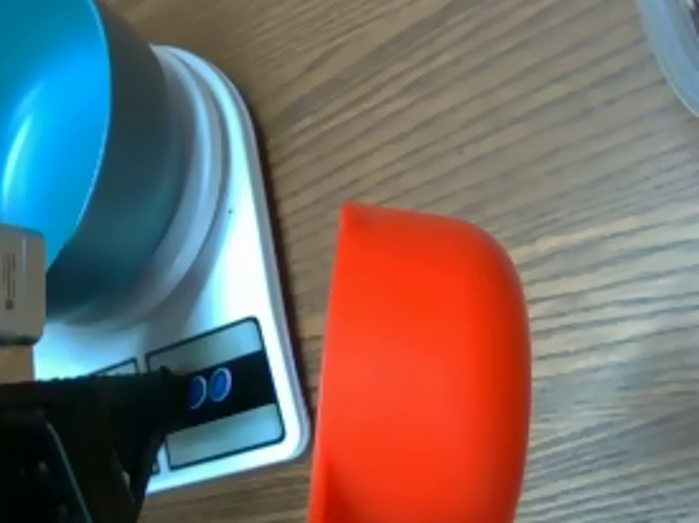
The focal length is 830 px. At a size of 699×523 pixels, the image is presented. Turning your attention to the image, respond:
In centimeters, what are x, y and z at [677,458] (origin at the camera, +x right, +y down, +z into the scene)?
(11.1, 6.7, 27.9)

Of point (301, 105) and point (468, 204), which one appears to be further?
point (301, 105)

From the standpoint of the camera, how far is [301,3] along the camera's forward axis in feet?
1.32

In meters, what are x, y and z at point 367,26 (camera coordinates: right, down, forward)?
(0.008, -0.106, 0.380)

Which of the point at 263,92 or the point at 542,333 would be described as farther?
the point at 263,92

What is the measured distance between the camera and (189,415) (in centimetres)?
36.8

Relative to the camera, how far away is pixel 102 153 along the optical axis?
30.2 cm

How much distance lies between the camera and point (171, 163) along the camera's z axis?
34.8 centimetres

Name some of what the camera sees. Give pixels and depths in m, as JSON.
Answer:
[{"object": "scoop", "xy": [415, 420], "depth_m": 0.099}]

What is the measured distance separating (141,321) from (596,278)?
0.669ft

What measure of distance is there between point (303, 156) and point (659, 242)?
0.16 m

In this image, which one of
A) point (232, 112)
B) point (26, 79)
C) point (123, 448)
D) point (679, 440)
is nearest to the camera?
point (679, 440)

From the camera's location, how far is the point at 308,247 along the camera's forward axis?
37.3 cm

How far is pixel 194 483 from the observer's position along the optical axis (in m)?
0.37

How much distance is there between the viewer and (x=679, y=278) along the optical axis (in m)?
0.29

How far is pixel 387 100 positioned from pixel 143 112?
10.6cm

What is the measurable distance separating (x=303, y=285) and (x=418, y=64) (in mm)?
108

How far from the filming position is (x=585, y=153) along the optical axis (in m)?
0.32
